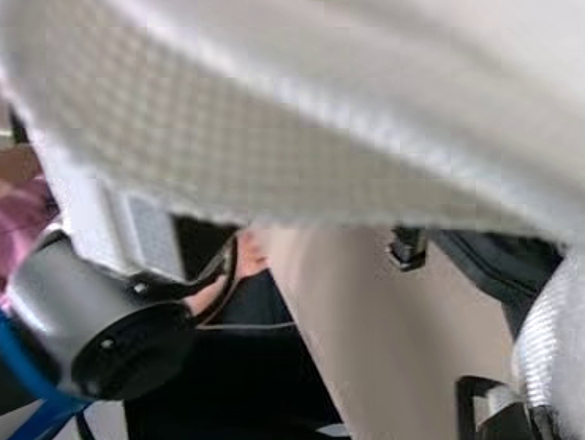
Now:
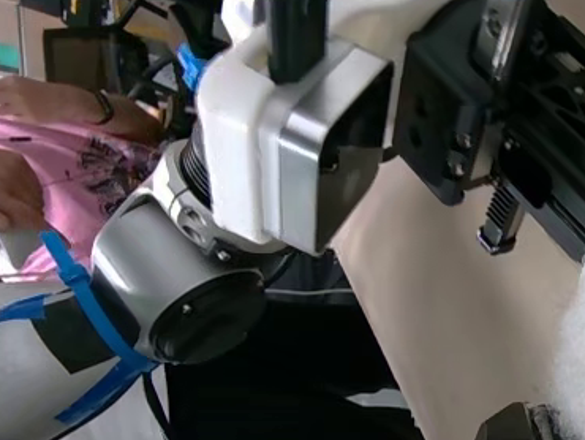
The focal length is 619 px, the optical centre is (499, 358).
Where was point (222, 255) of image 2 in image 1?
[139, 288]
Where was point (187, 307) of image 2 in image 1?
[108, 343]
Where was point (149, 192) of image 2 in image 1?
[60, 228]
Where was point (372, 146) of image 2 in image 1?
hidden
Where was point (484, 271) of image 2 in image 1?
[412, 290]
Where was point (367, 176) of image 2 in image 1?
hidden
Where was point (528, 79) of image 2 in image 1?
hidden
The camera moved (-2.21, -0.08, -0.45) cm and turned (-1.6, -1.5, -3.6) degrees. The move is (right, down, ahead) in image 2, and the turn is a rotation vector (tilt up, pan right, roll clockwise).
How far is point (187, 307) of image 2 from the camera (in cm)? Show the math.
Match in image 1: (108, 343)
Lens distortion: small
Without the rotation = (108, 343) rotated by (1.6, 1.5, 3.6) degrees = (132, 302)
Disparity in x = 132 - 187 = -55 px
Pixels from centre = 132 - 499 = -367 px
Depth = (focal length * move right - pixels from centre * move ahead) / disparity = (619 * (-2.21) - (-367) * (-0.45)) / (-55) = (-1367.99 - 165.15) / (-55) = -1533.14 / (-55) = 27.9 cm
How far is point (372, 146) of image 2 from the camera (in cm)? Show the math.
Match in image 1: hidden, so can't triangulate
Depth ≈ 16.7 cm
